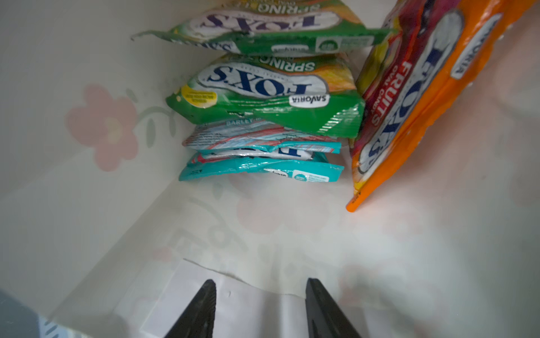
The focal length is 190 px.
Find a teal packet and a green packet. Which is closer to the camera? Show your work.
Teal packet: at (315, 170), depth ≈ 16.3 cm
Green packet: at (301, 93), depth ≈ 14.2 cm
Depths: 14.2 < 16.3
Closer to the camera: green packet
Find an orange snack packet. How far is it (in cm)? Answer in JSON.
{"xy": [419, 69], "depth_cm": 11.2}
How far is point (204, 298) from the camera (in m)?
0.079
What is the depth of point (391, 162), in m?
0.121
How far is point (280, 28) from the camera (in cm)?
13.1
